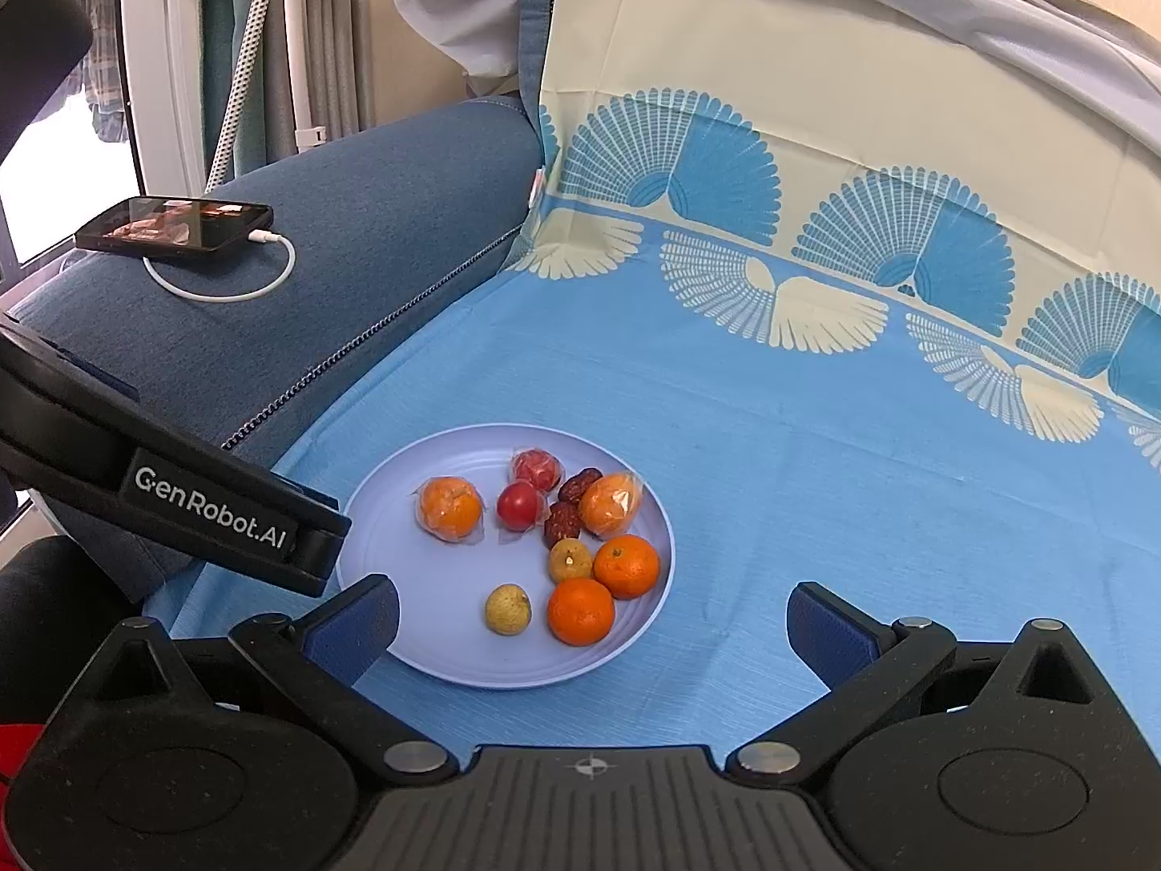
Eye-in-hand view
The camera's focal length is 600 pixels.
Operator: Splitting the picture with one vertical line so the phone and the large orange at column 582, row 612 land on different sides, which side gets the large orange at column 582, row 612: right or left?
Robot: right
Operator: To push the large orange at column 582, row 612 toward the phone, which side of the large orange at column 582, row 612 does my hand go on, right or left, from the camera's view?
Robot: right
